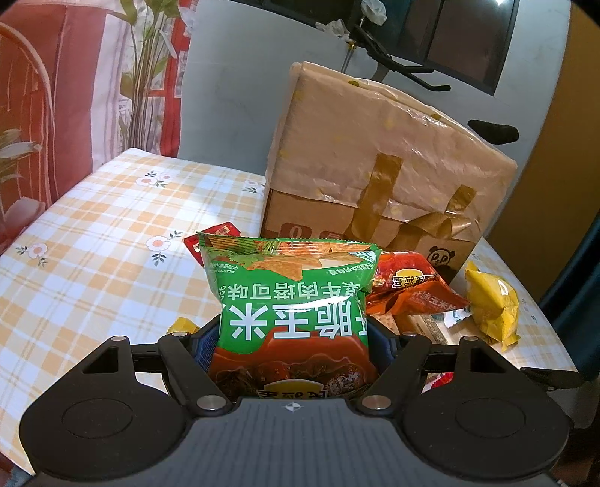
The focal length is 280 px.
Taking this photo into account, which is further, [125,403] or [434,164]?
[434,164]

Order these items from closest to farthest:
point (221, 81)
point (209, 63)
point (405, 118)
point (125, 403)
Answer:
point (125, 403), point (405, 118), point (209, 63), point (221, 81)

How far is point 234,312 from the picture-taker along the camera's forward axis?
0.349 feet

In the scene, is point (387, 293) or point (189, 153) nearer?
point (387, 293)

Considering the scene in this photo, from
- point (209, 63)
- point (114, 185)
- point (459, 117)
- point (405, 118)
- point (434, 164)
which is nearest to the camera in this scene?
point (405, 118)

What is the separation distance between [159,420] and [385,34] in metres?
2.010

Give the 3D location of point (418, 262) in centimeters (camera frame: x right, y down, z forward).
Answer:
(11.1, 0.7, 22.8)

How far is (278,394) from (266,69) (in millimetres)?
1411

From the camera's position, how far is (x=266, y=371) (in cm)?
10.0

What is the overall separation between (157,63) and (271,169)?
20.83 inches

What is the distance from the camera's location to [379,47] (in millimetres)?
1069

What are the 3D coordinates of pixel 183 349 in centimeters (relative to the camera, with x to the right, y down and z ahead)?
(-3.6, 3.2, 8.5)

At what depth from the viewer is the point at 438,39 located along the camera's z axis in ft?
3.641

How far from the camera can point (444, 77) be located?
1.099 meters

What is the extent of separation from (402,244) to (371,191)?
0.086 m

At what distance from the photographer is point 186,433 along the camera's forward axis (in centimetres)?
4.8

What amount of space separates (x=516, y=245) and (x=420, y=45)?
133.9 centimetres

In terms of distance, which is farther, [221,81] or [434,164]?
[221,81]

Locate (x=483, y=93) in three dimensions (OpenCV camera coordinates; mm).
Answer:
(970, -815, 988)

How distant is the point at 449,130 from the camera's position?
0.778 feet

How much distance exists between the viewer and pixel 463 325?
32.1 cm

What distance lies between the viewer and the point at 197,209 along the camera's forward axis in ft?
1.259

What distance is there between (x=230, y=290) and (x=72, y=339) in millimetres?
190
